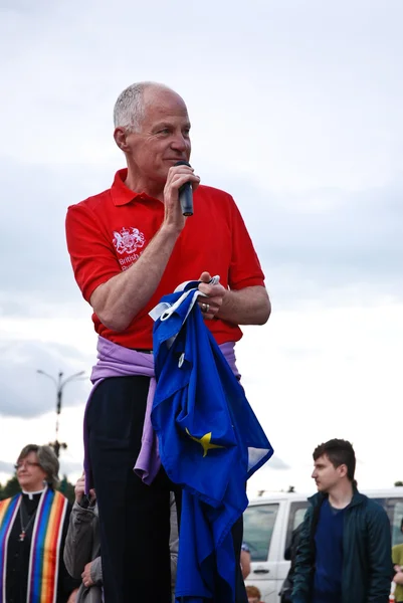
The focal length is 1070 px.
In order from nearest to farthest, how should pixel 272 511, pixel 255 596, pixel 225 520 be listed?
pixel 225 520 → pixel 255 596 → pixel 272 511

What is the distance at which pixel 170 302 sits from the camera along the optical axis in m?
3.28

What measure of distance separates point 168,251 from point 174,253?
0.20 metres

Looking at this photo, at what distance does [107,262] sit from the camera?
11.5 ft

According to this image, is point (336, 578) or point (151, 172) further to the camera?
point (336, 578)

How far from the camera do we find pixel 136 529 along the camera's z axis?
3.31 meters

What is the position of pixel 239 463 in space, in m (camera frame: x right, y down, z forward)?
(0.11, 0.48, 3.17)

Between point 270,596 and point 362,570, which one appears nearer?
point 362,570

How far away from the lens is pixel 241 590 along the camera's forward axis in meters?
3.24

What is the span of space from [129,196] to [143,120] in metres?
0.26

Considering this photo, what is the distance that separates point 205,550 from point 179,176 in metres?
1.14

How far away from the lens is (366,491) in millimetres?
11969

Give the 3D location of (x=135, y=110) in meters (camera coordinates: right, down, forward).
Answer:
(-0.23, -0.65, 3.63)

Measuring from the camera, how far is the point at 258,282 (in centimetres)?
371

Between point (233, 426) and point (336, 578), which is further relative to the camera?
point (336, 578)

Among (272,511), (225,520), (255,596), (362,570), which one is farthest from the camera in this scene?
(272,511)

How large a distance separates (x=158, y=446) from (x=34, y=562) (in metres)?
4.59

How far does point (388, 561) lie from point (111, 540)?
14.3ft

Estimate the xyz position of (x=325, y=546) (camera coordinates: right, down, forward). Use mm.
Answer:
(867, 1717, 7477)

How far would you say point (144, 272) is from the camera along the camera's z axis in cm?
330

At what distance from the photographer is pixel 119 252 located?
3.55 meters

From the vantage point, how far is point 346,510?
7.60 m

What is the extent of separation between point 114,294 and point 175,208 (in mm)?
333
